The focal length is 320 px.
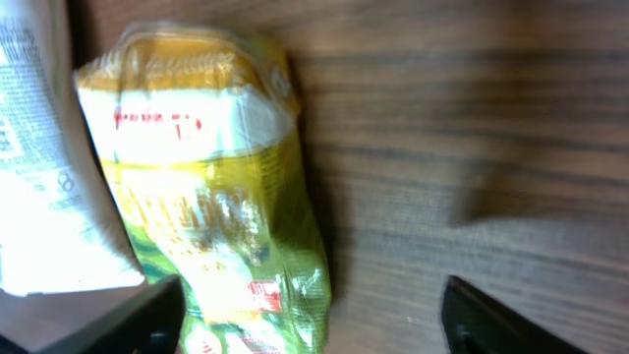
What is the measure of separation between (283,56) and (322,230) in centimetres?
7.1

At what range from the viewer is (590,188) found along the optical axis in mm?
87

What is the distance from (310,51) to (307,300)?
8.7 cm

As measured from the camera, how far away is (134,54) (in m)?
0.09

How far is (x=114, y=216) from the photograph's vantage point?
18.6cm

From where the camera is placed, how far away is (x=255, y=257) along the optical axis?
102mm

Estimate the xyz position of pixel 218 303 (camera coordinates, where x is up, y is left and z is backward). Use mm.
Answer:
(-47, 34, -117)

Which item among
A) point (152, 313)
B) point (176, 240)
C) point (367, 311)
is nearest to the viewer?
point (152, 313)

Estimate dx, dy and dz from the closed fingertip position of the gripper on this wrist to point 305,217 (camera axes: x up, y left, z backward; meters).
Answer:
(0.020, 0.002, -0.016)

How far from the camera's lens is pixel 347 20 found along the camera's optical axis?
95 millimetres

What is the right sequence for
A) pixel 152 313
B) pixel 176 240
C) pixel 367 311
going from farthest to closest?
pixel 367 311 > pixel 176 240 > pixel 152 313

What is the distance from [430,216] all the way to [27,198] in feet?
0.57

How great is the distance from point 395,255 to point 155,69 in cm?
10.3

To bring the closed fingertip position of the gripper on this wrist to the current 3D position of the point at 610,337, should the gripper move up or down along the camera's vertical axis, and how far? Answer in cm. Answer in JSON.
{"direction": "down", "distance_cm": 1.8}

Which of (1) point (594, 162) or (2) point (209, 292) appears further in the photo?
(2) point (209, 292)

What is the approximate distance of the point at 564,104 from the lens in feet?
0.27

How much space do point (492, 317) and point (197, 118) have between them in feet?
0.27

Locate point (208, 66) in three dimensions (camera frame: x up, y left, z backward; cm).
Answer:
(2.7, 2.6, -7.9)

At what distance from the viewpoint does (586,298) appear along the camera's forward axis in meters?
0.10

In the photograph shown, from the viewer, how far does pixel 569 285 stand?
10.1 centimetres

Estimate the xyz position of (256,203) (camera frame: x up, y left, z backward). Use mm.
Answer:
(-8, 16, -92)

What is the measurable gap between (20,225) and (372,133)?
0.17 meters

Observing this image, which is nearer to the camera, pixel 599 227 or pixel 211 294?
pixel 599 227

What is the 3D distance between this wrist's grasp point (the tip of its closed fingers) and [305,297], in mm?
22

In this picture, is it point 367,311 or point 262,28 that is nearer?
point 262,28

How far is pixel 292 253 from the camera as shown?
10.5 cm

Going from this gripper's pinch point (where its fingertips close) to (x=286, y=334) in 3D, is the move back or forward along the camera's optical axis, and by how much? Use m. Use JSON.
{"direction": "forward", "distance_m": 0.027}
